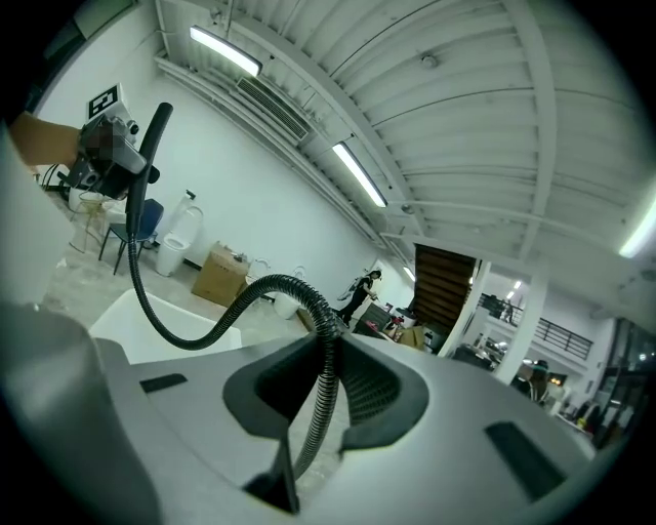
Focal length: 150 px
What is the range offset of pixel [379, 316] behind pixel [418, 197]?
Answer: 0.59 metres
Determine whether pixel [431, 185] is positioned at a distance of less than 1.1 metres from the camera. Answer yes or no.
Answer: no
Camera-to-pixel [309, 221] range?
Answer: 3.07 metres
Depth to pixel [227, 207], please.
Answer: 2.21 metres
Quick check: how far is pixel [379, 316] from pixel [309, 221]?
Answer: 2.27 metres
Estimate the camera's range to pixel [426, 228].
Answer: 2.57 metres
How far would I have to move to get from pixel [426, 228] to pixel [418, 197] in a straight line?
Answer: 0.78 metres
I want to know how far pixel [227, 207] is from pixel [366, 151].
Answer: 2.31 metres
